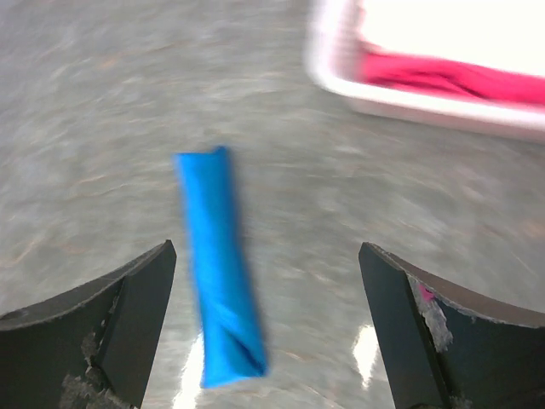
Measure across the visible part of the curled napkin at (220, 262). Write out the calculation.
Physical span ~ 24.2 cm
Edges: (207, 152), (235, 381)
Apparent span = sqrt((235 - 207)**2 + (381 - 152)**2) = 231 px
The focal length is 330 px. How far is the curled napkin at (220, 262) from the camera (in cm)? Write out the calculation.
Depth = focal length * physical span / apparent span = 330 * 24.2 / 231 = 34.6 cm
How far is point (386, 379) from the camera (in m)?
0.328
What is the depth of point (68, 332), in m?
0.072
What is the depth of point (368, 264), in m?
0.140
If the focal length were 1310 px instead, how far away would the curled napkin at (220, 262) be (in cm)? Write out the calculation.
Depth = focal length * physical span / apparent span = 1310 * 24.2 / 231 = 137.2 cm
